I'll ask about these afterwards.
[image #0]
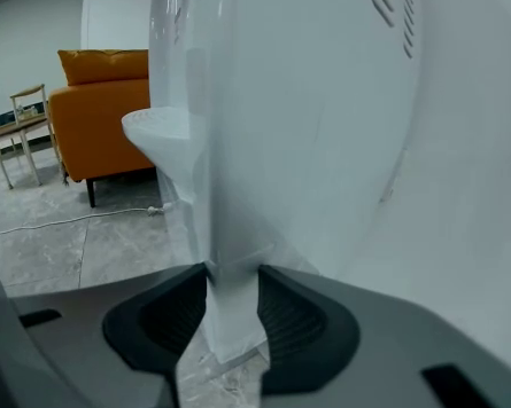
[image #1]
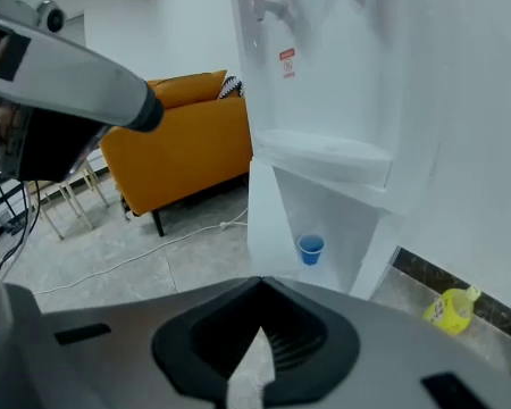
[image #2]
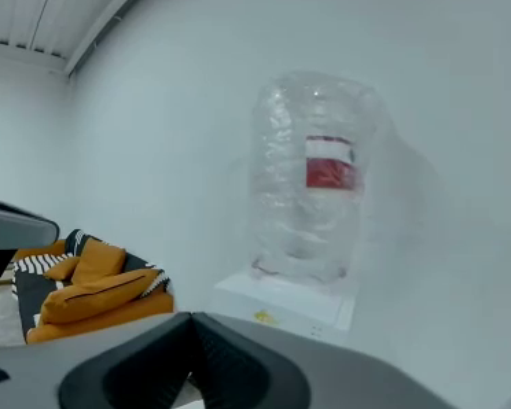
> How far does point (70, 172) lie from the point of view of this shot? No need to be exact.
~174 cm.
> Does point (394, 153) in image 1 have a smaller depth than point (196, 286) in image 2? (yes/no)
Yes.
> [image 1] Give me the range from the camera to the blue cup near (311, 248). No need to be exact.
~46 cm.
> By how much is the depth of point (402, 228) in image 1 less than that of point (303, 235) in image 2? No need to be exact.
25 cm.
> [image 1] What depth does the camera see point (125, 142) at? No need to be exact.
~54 cm.
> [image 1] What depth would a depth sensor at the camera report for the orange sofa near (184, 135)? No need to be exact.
~67 cm.
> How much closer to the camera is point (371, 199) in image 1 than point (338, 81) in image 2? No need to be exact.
25 cm.
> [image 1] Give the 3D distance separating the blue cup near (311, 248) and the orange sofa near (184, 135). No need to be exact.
~65 cm.
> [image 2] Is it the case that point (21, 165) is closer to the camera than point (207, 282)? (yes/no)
No.
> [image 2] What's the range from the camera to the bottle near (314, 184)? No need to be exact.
~41 cm.
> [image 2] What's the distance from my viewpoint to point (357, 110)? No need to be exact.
~42 cm.
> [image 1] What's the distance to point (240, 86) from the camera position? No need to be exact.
~75 cm.
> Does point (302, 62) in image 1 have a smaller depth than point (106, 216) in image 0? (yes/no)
Yes.
